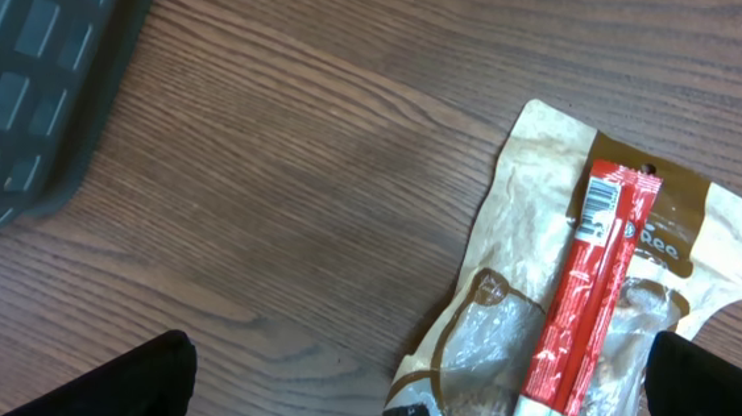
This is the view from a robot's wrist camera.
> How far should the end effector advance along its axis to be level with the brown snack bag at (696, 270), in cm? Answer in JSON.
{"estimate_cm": 11.6}
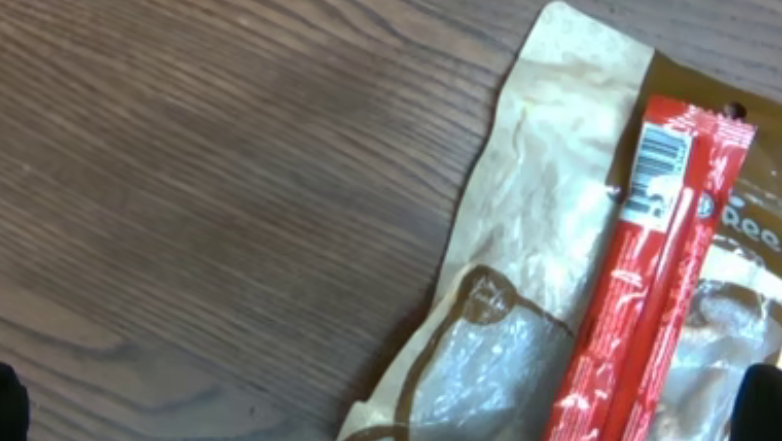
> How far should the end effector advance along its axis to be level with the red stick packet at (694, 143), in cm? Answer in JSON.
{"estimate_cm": 12.5}
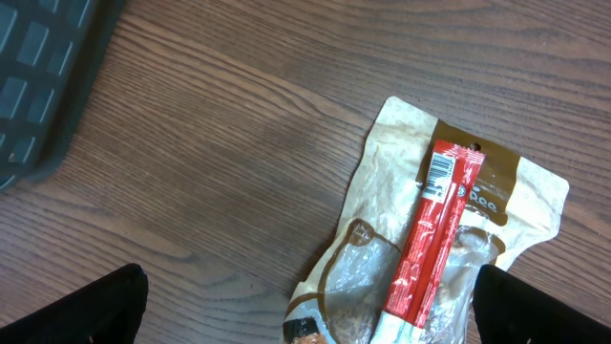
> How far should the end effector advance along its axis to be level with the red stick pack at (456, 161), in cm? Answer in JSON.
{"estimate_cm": 12.5}
